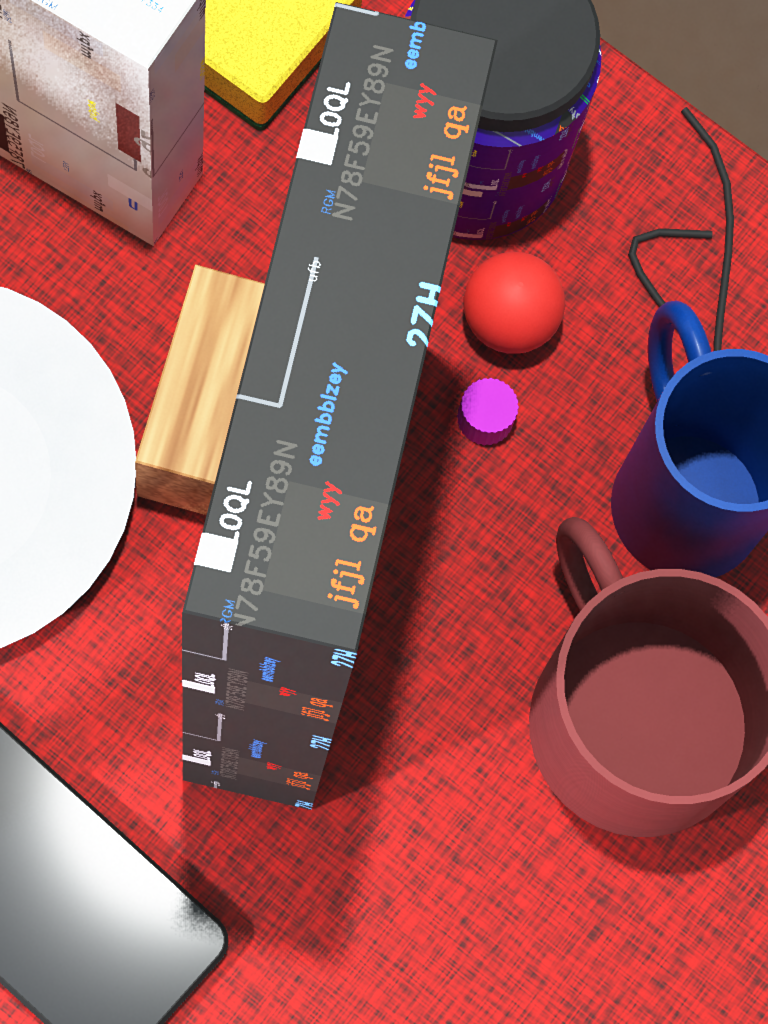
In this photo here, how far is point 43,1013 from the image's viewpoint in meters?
1.010

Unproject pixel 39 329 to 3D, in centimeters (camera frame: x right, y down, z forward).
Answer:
(-14.3, -7.6, 107.7)

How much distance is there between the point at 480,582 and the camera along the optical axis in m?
1.079

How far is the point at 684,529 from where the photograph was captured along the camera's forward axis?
40.22 inches

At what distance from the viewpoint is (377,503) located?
78.4cm

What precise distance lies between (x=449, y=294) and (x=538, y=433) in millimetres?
72

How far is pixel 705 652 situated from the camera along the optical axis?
1.074 metres

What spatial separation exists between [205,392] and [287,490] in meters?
0.265

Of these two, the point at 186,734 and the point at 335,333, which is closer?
the point at 335,333

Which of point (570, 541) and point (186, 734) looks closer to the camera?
point (186, 734)

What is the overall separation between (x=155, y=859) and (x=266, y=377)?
0.310 metres

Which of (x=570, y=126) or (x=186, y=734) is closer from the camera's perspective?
(x=186, y=734)

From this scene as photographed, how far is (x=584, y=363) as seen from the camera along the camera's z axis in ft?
3.639

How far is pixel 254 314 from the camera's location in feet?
3.450

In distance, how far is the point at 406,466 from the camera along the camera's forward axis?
42.94 inches

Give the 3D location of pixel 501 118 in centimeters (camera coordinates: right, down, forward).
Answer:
(4.5, -15.2, 100.4)

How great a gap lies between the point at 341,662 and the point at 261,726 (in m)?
0.127
